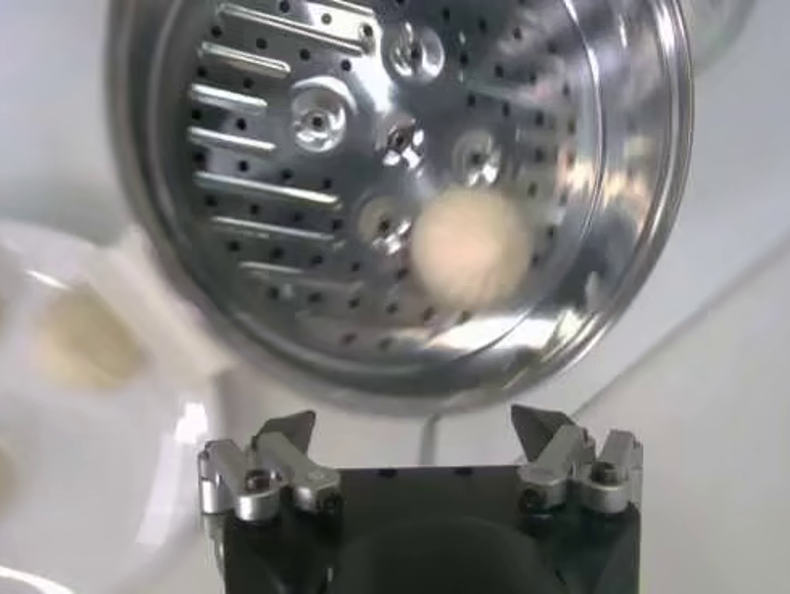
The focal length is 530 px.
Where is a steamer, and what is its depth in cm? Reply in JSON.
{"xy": [399, 194], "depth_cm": 32.6}
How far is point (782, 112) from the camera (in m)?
0.56
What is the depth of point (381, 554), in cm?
12.6
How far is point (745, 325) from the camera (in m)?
0.59
